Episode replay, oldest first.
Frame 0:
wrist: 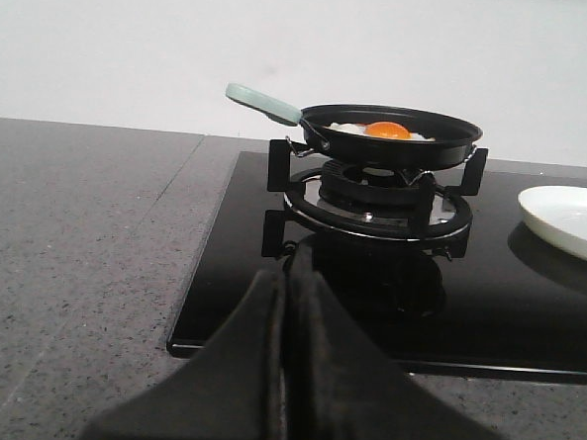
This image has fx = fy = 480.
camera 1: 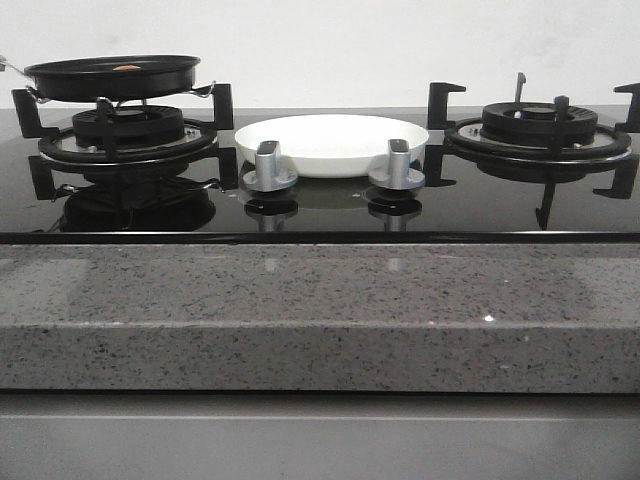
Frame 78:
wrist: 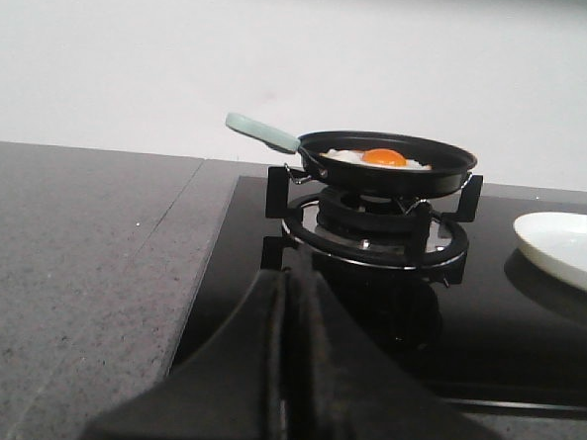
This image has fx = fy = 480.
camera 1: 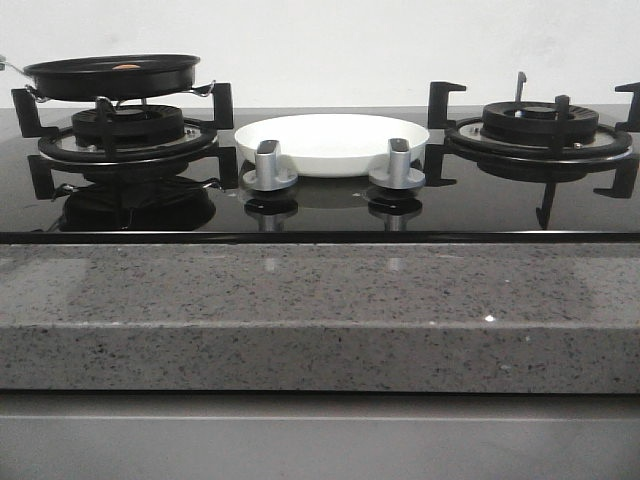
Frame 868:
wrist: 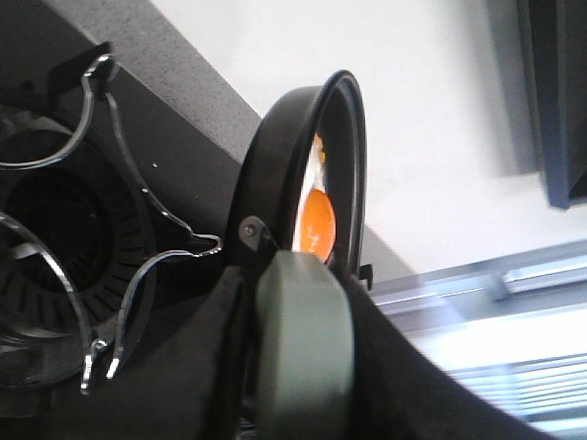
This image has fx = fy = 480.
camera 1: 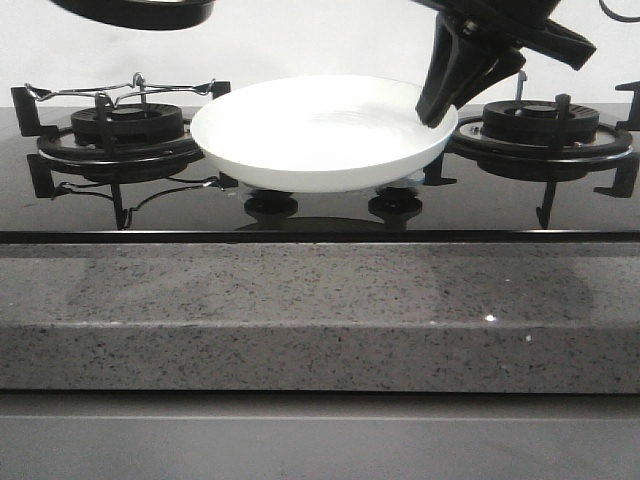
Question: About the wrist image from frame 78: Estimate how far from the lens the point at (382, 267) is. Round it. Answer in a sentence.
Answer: It's about 0.40m away.

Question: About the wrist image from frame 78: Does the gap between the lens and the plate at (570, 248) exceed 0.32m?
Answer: yep

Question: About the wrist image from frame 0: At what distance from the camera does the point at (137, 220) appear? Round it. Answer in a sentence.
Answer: Its depth is about 0.41m.

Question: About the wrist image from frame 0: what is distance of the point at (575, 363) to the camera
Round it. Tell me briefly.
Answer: About 0.27m.

